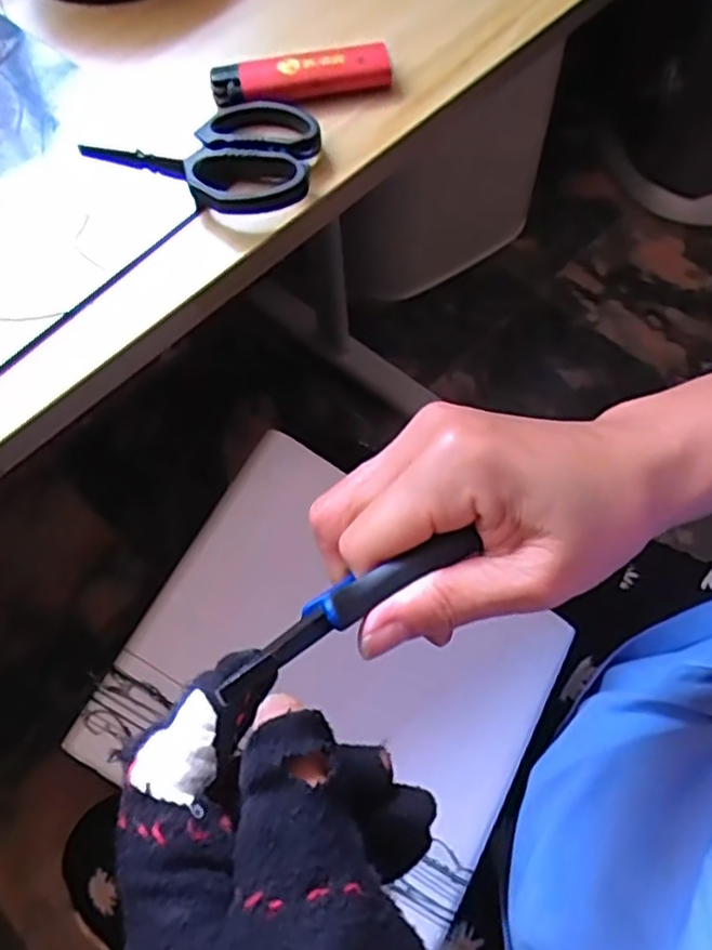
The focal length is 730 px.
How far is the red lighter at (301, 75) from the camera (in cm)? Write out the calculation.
Opposite edges: (211, 91), (391, 64)
True span ≈ 7.8 cm
Span in the image = √((391 - 211)² + (91 - 64)²) = 182 px
Distance = focal length · true span / span in the image = 730 · 7.8 / 182 = 31.3 cm
